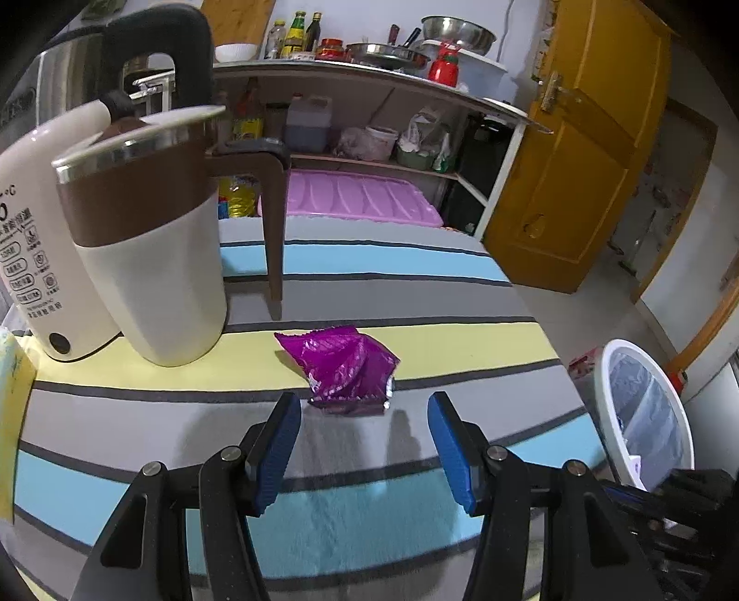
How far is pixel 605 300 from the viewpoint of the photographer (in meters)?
1.48

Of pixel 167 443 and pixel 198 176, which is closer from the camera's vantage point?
pixel 198 176

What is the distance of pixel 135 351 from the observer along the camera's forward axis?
0.14 m

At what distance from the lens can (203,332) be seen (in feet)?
0.48

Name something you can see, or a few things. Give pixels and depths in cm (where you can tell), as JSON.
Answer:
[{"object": "brown-and-cream mug", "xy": [153, 277], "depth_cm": 9.8}, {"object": "yellow door", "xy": [577, 162], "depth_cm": 76.7}, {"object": "cream kettle", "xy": [27, 230]}, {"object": "cluttered shelf", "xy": [371, 73]}, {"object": "purple wrapper", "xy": [344, 370], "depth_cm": 13.0}, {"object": "pink lidded box", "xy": [360, 198], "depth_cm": 79.4}]

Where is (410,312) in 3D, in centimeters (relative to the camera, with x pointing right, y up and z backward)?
(3.4, 0.8, -21.6)

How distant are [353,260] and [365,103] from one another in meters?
1.02

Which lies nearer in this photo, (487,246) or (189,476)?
(189,476)

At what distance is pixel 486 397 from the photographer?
0.17m

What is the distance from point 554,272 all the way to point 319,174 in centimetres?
120.1

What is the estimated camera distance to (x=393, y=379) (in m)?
0.17

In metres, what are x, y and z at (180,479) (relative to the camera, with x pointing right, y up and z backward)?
(-0.058, -0.049, -0.064)

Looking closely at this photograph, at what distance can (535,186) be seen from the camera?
34.35 inches

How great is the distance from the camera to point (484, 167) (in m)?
0.88

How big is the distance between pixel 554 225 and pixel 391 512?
1.32m

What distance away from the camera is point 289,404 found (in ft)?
0.35

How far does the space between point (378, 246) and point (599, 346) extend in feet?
4.84
